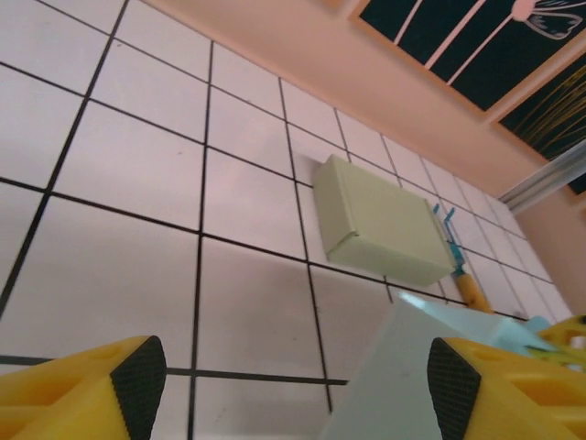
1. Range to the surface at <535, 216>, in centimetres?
79.6 cm.
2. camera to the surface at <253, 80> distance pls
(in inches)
17.7 in.
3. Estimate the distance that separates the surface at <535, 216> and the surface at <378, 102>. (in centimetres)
48.3 cm.
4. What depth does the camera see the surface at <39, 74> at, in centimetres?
26.8 cm.
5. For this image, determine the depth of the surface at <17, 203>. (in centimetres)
20.6 cm.
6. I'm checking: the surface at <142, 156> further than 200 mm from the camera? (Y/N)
Y.
